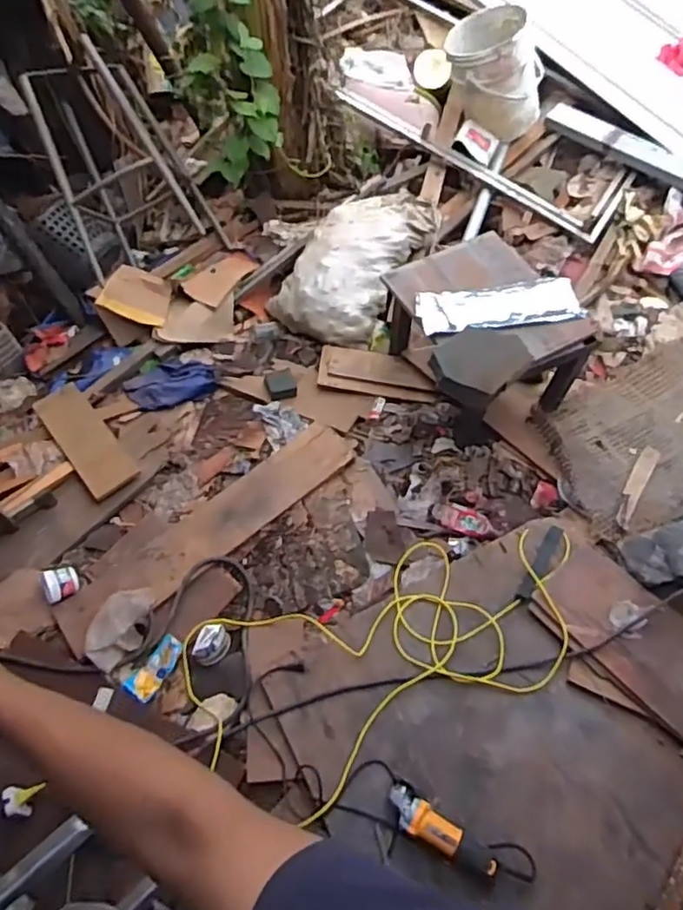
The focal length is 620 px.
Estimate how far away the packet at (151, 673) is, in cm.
163.4
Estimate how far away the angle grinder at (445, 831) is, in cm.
136.4
